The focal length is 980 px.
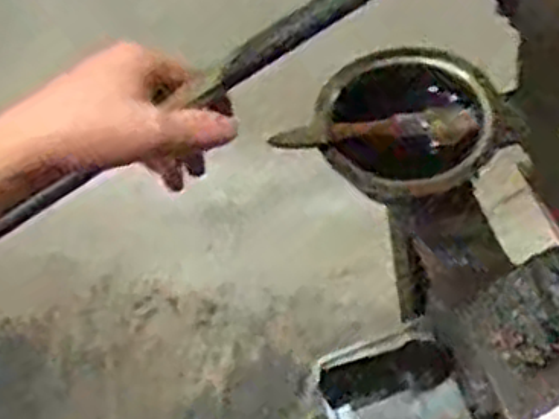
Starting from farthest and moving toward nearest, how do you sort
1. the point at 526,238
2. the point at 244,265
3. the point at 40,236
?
1. the point at 244,265
2. the point at 40,236
3. the point at 526,238

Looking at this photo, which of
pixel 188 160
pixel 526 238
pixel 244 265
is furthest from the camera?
pixel 244 265

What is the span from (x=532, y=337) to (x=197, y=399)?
34.62 inches

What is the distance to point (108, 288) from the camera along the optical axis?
159.0 cm

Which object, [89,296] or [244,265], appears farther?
[244,265]

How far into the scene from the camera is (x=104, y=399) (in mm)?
1496

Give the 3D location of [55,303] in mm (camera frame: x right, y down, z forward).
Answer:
(-343, 144, 1573)

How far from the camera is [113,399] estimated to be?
1497 mm

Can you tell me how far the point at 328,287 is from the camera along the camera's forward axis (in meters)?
1.53

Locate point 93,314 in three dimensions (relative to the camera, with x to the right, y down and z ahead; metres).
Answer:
(-0.291, 0.164, 1.601)

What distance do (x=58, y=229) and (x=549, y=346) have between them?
968 mm

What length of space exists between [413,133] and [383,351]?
158 mm

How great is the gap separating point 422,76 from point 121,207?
0.88 m

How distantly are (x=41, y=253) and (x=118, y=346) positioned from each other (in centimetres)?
18.7

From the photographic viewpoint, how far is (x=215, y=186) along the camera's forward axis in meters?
1.66

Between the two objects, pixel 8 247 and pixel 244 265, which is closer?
pixel 8 247

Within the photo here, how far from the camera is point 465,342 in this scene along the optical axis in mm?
689

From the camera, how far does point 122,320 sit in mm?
1582

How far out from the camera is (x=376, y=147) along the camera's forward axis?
705 millimetres

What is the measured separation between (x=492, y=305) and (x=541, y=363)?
0.05 m

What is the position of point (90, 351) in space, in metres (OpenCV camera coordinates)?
(-0.284, 0.213, 1.544)

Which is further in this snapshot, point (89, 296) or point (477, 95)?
point (89, 296)

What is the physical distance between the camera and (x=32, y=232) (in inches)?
58.29
